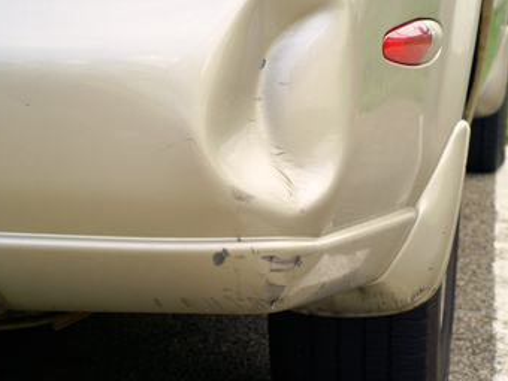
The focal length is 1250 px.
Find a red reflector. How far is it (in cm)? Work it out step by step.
Pixel: (410, 44)
Edge pixels: (384, 54), (434, 33)
Span in pixels = sqrt((434 - 384)^2 + (54 - 33)^2) = 54 px
Actual span: about 6.1 cm
Depth = focal length * actual span / span in pixels = 1250 * 6.1 / 54 = 141.2 cm
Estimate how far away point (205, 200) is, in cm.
130.1
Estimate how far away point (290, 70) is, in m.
1.322
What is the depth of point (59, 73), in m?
1.279
